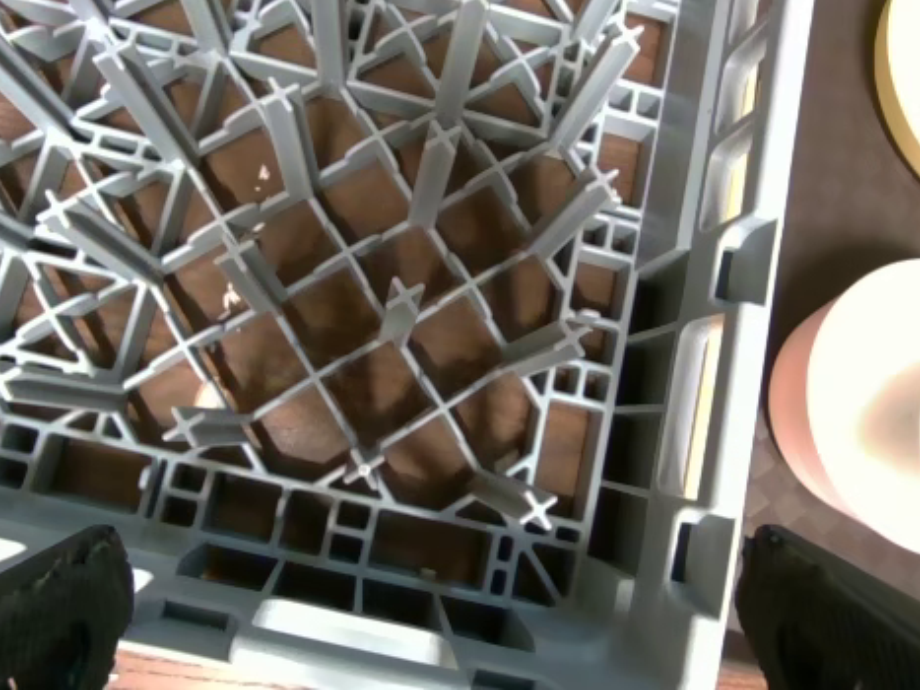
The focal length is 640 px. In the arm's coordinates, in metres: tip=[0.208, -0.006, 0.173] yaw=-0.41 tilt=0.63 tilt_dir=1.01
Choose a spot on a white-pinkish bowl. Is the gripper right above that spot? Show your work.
White-pinkish bowl: pixel (907, 407)
Spot straight below the gripper: (380, 485)
Gap right in the image ~ 0.174 m
Gap up in the image ~ 0.030 m
Image right, in the arm's axes = (cos(yaw), sin(yaw)) = (cos(-0.41), sin(-0.41)) = (0.917, -0.399)
Image up, in the arm's axes = (-sin(yaw), cos(yaw)) = (0.399, 0.917)
Move = gap right * image right + gap up * image up = 0.174 * (0.917, -0.399) + 0.030 * (0.399, 0.917) = (0.172, -0.042) m
Target = tip + move = (0.208, -0.006) + (0.172, -0.042) = (0.380, -0.048) m
Distance to move = sqrt(0.172**2 + (-0.042)**2) = 0.177 m
Lined up (within 0.02 m)? 0.177 >= 0.02, so no
